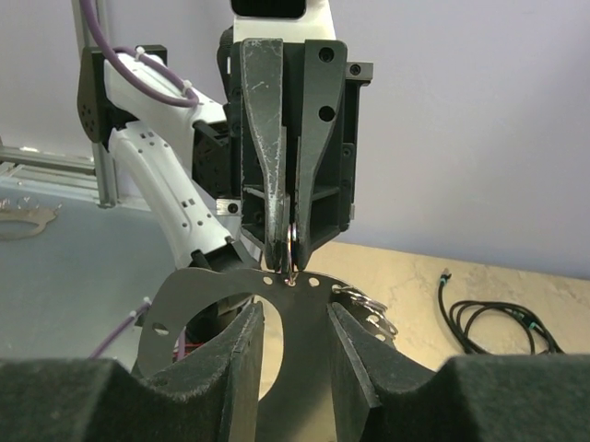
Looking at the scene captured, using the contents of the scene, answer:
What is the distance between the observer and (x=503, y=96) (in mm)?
637

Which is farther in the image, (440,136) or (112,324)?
(440,136)

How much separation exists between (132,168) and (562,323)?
2.399 ft

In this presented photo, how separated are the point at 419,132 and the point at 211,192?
448mm

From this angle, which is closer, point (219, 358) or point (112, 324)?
point (219, 358)

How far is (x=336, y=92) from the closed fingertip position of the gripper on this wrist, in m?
0.105

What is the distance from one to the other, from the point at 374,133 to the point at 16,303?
595 millimetres

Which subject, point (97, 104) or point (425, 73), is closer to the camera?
point (97, 104)

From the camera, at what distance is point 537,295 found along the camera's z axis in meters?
0.733

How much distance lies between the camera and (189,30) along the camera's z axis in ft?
2.027

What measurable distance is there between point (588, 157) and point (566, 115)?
99 millimetres

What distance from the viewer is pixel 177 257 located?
475 mm

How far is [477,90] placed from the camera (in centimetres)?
63.4

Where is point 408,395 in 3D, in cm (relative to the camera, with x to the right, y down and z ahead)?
(1.2, 1.9, 4.3)

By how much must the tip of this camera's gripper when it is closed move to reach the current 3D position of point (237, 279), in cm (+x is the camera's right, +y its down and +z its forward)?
(-2.3, -0.5, 1.2)

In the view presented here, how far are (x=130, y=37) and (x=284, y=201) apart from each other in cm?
59.7

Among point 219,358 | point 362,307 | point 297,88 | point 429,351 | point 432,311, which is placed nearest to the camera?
point 219,358

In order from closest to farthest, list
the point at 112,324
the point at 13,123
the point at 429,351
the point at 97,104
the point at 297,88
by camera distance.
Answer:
1. the point at 297,88
2. the point at 97,104
3. the point at 112,324
4. the point at 429,351
5. the point at 13,123

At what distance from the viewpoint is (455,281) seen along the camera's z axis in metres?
0.731

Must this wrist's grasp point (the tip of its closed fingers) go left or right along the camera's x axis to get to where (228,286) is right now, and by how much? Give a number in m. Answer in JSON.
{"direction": "left", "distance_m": 0.027}

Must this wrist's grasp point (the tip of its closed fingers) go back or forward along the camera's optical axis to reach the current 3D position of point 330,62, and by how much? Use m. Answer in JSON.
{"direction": "forward", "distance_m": 0.052}

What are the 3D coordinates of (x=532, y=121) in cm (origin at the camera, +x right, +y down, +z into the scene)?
(39.5, -16.6, 65.8)

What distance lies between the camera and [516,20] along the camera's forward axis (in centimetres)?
57.7

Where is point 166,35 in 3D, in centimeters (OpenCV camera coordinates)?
(-19.9, -28.8, 62.3)

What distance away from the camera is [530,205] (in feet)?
2.444

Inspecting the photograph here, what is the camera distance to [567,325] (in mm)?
679

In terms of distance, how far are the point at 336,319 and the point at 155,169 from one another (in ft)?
1.354
